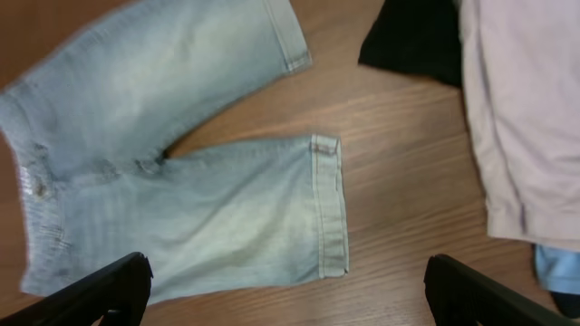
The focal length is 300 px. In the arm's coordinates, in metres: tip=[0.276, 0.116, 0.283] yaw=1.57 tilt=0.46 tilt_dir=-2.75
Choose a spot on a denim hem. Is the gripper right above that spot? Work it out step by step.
Denim hem: pixel (327, 175)
Where the gripper would land: (331, 187)
Error right in the picture ≈ -0.006 m
Error up in the picture ≈ 0.017 m
Picture right, in the arm's axes = (cos(yaw), sin(yaw)) = (cos(1.57), sin(1.57)) = (0.001, 1.000)
Picture up, in the arm's axes = (-sin(yaw), cos(yaw)) = (-1.000, 0.001)
Move = error right × picture right + error up × picture up = -0.006 × (0.001, 1.000) + 0.017 × (-1.000, 0.001) = (-0.017, -0.006) m
Goal = tip + move = (0.276, 0.116) + (-0.017, -0.006) = (0.259, 0.110) m
Length of the move = √((-0.017)² + (-0.006)²) = 0.018 m
Lined up (within 0.02 m)? 0.018 < 0.02, so yes
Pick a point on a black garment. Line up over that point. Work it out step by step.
Black garment: pixel (411, 45)
Where the gripper would land: (331, 187)
Error right in the picture ≈ 0.098 m
Error up in the picture ≈ 0.177 m
Picture right, in the arm's axes = (cos(yaw), sin(yaw)) = (cos(1.57), sin(1.57)) = (0.001, 1.000)
Picture up, in the arm's axes = (-sin(yaw), cos(yaw)) = (-1.000, 0.001)
Move = error right × picture right + error up × picture up = 0.098 × (0.001, 1.000) + 0.177 × (-1.000, 0.001) = (-0.177, 0.098) m
Goal = tip + move = (0.276, 0.116) + (-0.177, 0.098) = (0.099, 0.214) m
Length of the move = √((-0.177)² + 0.098²) = 0.202 m
Lined up already (within 0.02 m)? 0.202 ≥ 0.02, so no
